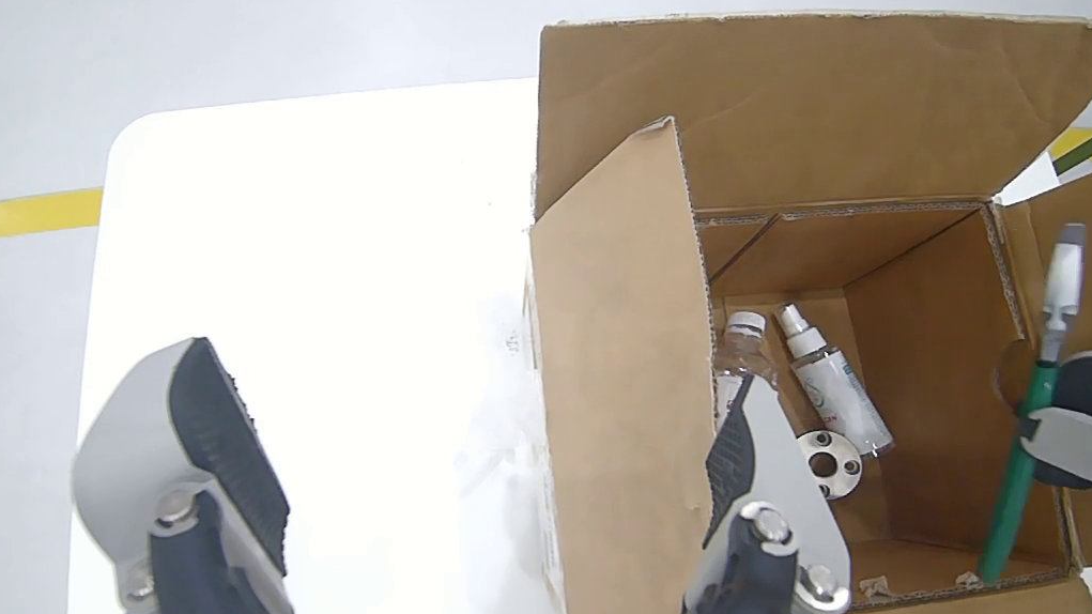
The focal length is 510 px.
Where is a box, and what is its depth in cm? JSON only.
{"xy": [720, 163], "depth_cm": 27.9}
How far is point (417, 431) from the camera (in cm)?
45.3
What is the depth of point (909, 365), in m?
0.387
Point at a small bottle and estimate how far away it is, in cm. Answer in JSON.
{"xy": [825, 371], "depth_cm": 41.2}
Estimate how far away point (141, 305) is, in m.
0.474
